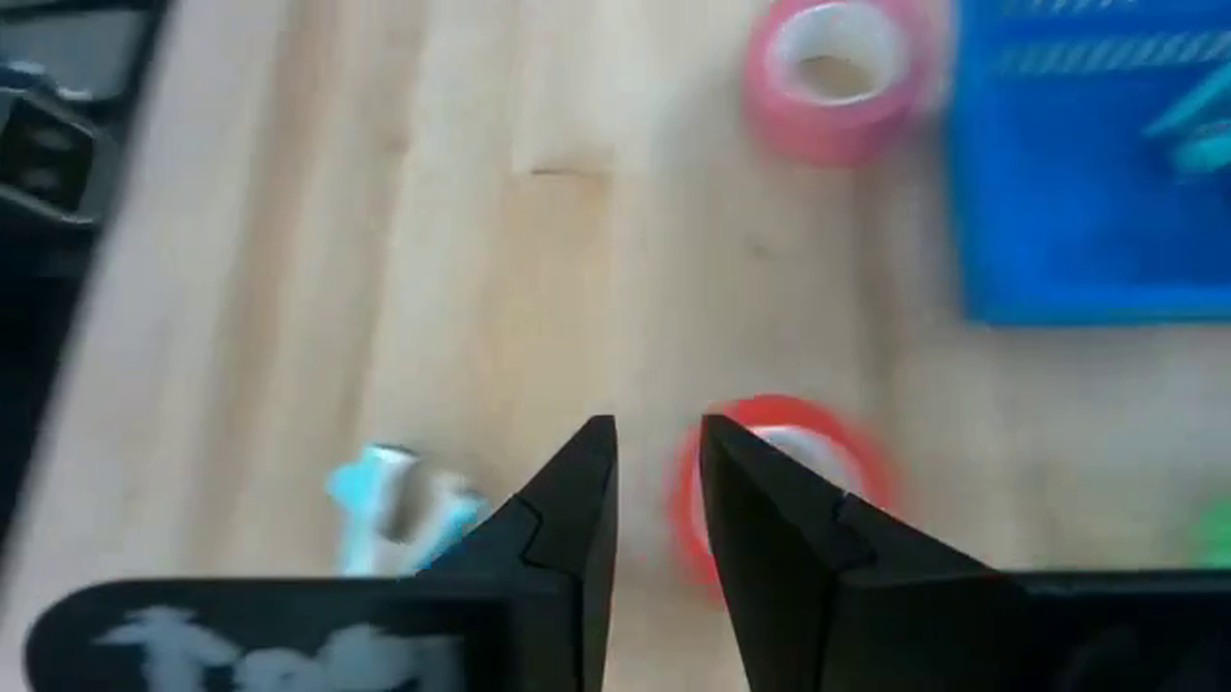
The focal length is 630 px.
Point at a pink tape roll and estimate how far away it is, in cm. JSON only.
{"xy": [822, 127], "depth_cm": 21.0}
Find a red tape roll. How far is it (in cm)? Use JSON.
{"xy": [797, 425], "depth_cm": 18.6}
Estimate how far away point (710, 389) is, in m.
0.22
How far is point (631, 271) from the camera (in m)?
0.23
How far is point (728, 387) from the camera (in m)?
0.22
